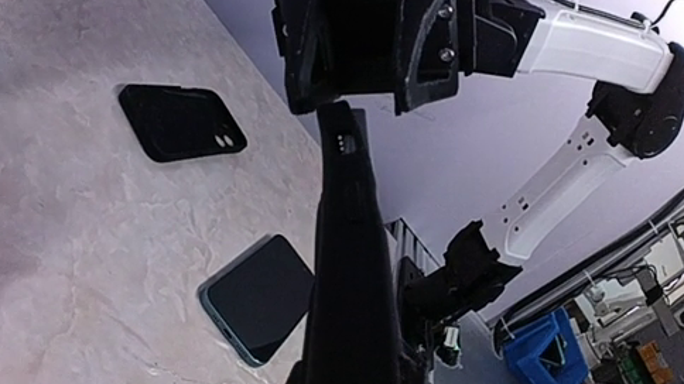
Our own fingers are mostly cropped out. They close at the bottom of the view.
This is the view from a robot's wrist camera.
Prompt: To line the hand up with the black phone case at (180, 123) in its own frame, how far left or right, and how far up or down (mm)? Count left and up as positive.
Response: 153, -101

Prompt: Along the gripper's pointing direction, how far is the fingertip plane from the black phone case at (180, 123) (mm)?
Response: 343

